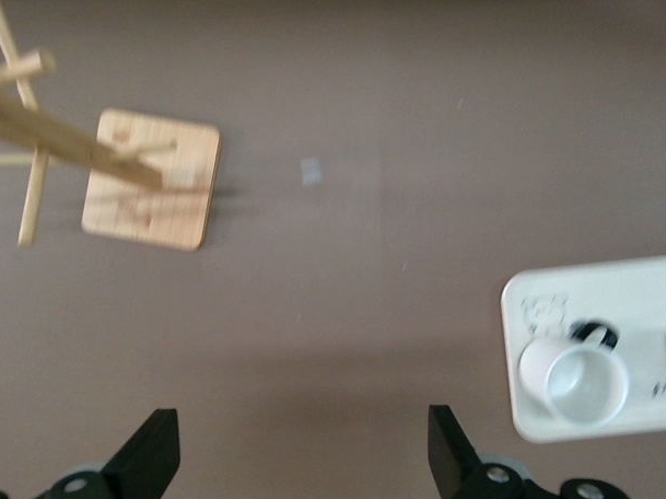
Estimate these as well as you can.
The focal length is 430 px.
| the point at x=415, y=219 depth | 21.9 inches |
| the point at x=393, y=310 range from camera | 21.8 inches |
| the point at x=589, y=61 depth estimate | 21.9 inches |
| depth of the point at x=499, y=440 | 21.6 inches |
| Euclidean distance the point at x=640, y=346 to the point at x=393, y=310 | 12.9 inches |
| line length the point at x=486, y=455 to the point at x=415, y=219 | 12.8 inches |
